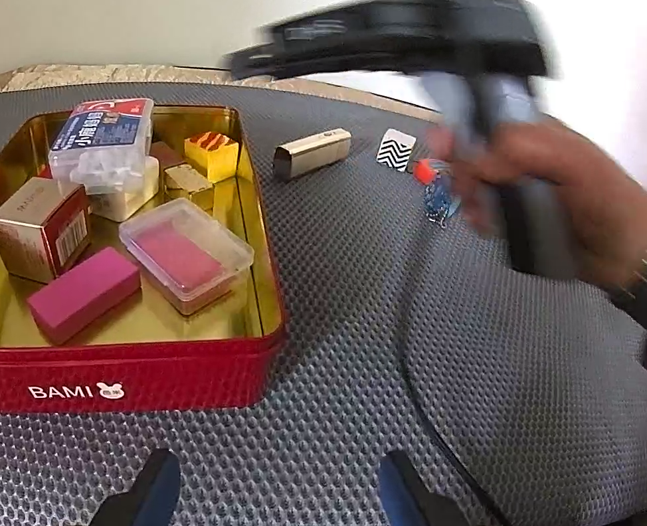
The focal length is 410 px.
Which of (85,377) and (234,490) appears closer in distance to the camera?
(85,377)

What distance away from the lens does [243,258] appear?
0.227m

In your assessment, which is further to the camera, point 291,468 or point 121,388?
point 291,468

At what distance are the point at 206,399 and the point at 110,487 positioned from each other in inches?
2.41

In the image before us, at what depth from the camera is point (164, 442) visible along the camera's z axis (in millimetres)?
164

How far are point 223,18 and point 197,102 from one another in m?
0.184

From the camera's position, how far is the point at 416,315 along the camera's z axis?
10.46 inches

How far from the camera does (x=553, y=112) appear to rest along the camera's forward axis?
0.625 m

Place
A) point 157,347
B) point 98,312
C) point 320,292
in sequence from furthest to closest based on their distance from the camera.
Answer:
point 320,292
point 98,312
point 157,347

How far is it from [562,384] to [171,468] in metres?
0.281

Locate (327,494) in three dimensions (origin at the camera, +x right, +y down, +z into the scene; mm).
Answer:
(4, 106, 167)

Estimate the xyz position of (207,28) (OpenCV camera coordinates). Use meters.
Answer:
(-0.151, -0.347, 0.505)

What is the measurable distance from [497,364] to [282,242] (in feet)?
0.553

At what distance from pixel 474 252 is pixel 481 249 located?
0.012m

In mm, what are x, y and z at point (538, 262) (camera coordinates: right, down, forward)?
(102, -5, 176)

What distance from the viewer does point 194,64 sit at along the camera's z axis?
54.1cm

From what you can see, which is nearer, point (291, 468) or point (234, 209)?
point (291, 468)

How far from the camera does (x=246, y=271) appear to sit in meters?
0.231

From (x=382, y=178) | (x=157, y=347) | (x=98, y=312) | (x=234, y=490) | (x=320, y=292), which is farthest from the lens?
(x=382, y=178)

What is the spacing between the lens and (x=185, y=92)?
17.57 inches

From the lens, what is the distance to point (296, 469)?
0.173m

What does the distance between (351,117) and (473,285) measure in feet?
0.893

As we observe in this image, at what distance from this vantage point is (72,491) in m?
0.135
